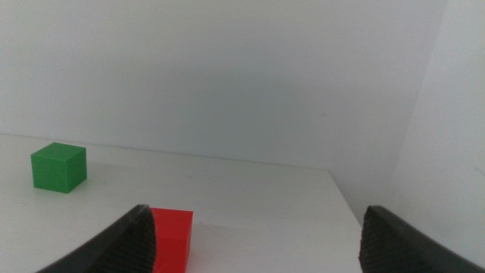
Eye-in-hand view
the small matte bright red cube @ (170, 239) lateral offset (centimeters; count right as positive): -7.8
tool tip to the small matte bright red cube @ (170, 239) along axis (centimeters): 18.3
